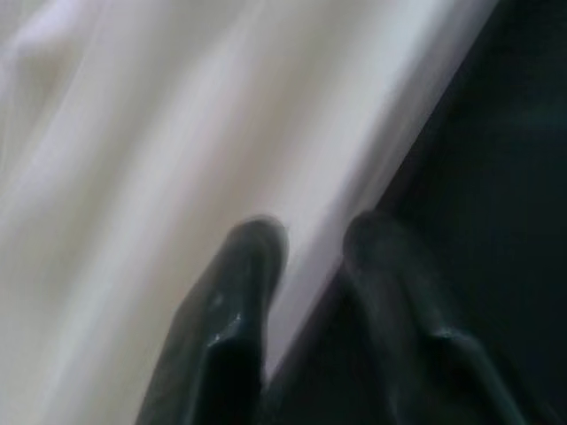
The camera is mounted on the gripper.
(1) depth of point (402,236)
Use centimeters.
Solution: 8.0 centimeters.
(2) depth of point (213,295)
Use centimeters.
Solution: 6.4 centimeters.
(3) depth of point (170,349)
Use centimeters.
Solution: 6.0 centimeters.
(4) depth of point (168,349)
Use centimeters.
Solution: 6.1 centimeters.
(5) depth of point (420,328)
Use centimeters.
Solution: 5.9 centimeters.
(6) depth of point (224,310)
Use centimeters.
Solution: 6.1 centimeters.
